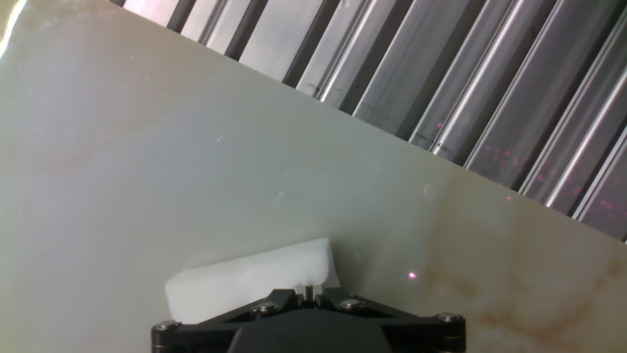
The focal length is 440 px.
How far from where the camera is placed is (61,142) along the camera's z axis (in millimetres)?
285

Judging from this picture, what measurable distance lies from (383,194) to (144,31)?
0.182 m

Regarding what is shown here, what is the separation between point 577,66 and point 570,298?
0.148 meters

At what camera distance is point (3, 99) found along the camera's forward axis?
283 millimetres

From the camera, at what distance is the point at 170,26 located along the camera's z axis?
0.915ft

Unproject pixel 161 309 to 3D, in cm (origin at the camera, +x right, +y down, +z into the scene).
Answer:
(-10.3, 9.0, 29.3)

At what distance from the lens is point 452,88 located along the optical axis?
27.8cm

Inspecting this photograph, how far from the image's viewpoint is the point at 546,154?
281mm

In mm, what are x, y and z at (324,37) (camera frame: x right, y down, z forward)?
(5, -84, 277)

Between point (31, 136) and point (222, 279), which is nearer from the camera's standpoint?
point (222, 279)

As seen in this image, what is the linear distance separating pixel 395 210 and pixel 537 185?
0.091m

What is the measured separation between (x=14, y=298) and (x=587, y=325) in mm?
377

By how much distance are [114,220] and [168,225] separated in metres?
0.035

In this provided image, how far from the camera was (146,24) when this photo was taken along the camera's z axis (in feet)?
0.910

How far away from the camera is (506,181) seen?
28.3 centimetres

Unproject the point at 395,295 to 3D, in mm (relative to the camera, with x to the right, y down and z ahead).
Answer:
(51, 80, 289)

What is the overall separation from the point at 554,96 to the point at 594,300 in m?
0.134

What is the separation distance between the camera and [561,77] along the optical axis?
0.276m

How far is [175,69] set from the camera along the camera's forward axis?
279 millimetres
